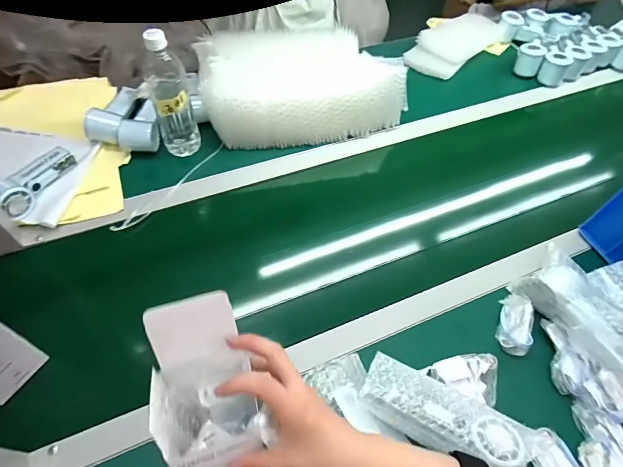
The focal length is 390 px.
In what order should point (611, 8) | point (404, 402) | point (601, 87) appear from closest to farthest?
1. point (404, 402)
2. point (601, 87)
3. point (611, 8)

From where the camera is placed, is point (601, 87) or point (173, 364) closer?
point (173, 364)

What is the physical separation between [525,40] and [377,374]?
3.156 ft

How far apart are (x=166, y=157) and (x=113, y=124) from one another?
103 millimetres

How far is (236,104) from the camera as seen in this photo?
0.674 metres

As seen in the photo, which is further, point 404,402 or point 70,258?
point 70,258

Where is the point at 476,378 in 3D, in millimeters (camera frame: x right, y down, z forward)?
(223, 196, 529)

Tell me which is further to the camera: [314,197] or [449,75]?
[314,197]

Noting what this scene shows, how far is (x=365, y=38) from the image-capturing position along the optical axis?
1550 mm

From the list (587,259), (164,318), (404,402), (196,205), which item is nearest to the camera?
(164,318)

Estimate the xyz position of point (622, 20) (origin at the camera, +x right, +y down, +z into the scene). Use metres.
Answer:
(0.885, -0.608, 1.114)

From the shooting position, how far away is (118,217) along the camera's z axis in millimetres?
653

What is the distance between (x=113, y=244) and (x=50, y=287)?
135 mm

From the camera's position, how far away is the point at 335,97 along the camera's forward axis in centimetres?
70.9

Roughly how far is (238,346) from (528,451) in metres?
0.346

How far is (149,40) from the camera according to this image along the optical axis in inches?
22.73

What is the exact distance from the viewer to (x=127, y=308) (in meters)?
0.836

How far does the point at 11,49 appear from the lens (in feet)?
4.253

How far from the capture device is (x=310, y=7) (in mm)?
865

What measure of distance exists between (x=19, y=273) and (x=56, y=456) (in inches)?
12.76

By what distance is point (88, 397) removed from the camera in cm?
77.0

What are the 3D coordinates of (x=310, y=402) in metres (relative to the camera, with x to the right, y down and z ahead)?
(-0.001, 0.135, 0.313)

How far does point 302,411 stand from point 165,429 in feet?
0.347
